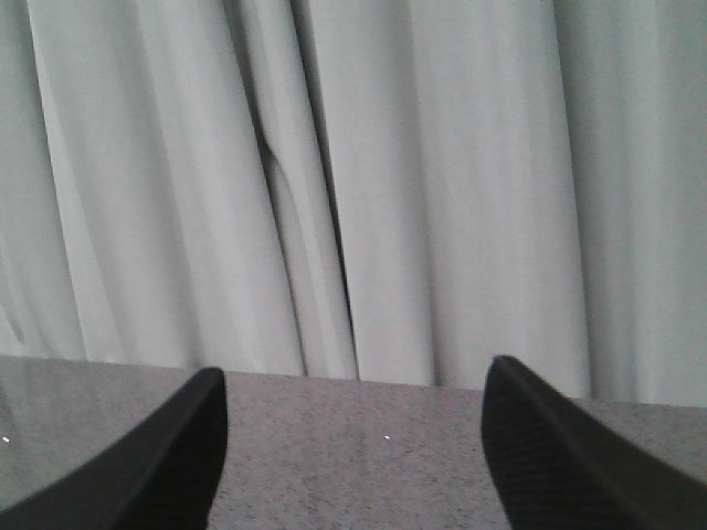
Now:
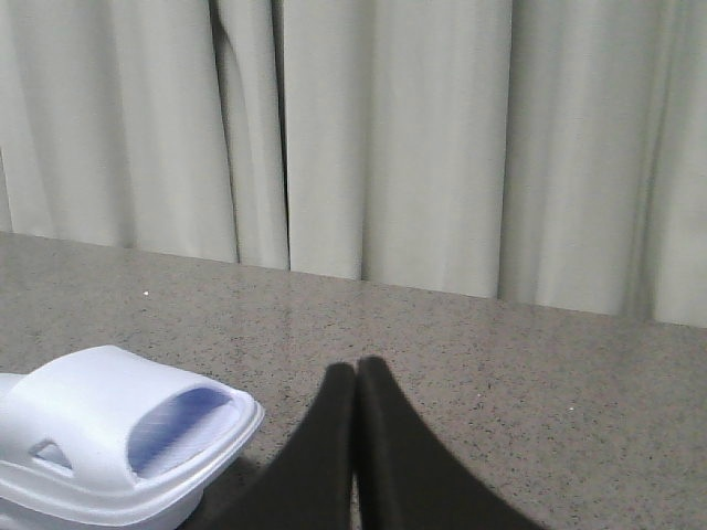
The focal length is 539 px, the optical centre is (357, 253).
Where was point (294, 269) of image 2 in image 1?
[363, 379]
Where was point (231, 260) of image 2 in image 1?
[298, 373]
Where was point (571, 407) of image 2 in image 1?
out of view
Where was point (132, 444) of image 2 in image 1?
out of view
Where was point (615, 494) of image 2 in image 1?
out of view
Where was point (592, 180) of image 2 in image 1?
[684, 263]
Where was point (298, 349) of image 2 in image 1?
[377, 489]
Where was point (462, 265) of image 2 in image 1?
[546, 365]
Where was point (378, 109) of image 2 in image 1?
[432, 207]
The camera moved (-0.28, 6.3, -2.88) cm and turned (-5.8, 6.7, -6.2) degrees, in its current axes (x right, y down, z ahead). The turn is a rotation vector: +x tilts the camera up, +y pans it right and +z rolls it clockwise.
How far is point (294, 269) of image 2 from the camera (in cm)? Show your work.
Same point in image 1: (363, 379)
Lens distortion: small
Corrected for the turn = (363, 379) rotated by (5.8, -6.7, 6.2) degrees = (290, 320)
Disparity in y = 320 - 269 = 51 px
Pixels from centre = 320 - 253 = 67 px
Depth = (focal length * move down - pixels from centre * move ahead) / disparity = (539 * 6.3 - 67 * (-2.88)) / 51 = (3395.7 - (-192.96)) / 51 = 3588.66 / 51 = 70.4 cm
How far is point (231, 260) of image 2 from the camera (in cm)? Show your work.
Same point in image 1: (298, 373)
Lens distortion: small
Corrected for the turn = (298, 373) rotated by (5.8, -6.7, 6.2) degrees = (225, 308)
Disparity in y = 308 - 260 = 48 px
Pixels from centre = 308 - 253 = 55 px
Depth = (focal length * move down - pixels from centre * move ahead) / disparity = (539 * 6.3 - 55 * (-2.88)) / 48 = (3395.7 - (-158.4)) / 48 = 3554.1 / 48 = 74.0 cm
